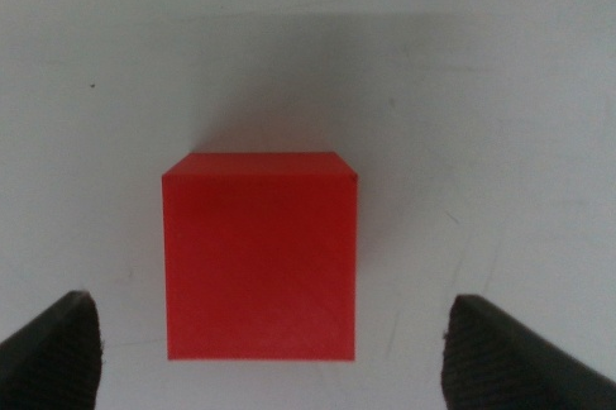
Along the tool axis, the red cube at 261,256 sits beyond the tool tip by 3cm.
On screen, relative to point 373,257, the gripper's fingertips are lower.
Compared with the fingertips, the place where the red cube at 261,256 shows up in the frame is higher.
